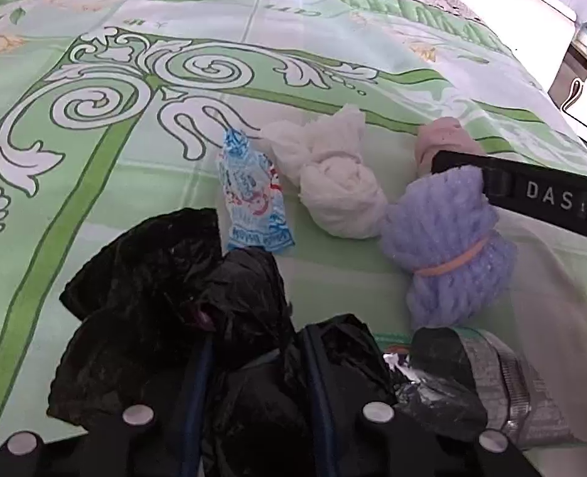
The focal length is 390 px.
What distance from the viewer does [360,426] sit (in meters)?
0.071

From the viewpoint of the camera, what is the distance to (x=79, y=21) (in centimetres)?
30.0

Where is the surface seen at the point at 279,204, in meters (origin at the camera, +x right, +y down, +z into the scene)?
(-0.006, -0.016, 0.178)

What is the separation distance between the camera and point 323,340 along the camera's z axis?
0.114 m

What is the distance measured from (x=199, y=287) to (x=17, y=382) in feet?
0.279

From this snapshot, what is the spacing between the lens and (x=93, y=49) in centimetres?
26.3

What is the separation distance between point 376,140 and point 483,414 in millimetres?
188

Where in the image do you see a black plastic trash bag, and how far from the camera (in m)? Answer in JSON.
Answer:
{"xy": [154, 309], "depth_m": 0.094}

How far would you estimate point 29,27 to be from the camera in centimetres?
28.0

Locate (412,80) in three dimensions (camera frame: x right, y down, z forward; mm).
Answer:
(110, -141, 317)

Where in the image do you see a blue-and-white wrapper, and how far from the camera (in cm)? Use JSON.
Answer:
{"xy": [252, 203], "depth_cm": 17.6}

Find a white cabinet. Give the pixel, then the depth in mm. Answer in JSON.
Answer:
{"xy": [506, 2], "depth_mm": 849}

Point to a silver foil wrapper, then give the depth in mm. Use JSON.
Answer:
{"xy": [493, 385], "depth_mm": 106}

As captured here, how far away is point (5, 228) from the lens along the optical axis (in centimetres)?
14.7

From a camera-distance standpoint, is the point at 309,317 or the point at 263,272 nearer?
the point at 263,272

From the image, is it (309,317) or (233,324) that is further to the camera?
(309,317)

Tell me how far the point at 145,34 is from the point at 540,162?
364mm

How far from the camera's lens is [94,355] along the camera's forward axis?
0.083m

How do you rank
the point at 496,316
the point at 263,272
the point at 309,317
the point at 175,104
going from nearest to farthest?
1. the point at 263,272
2. the point at 309,317
3. the point at 496,316
4. the point at 175,104

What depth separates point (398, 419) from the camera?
7.3cm
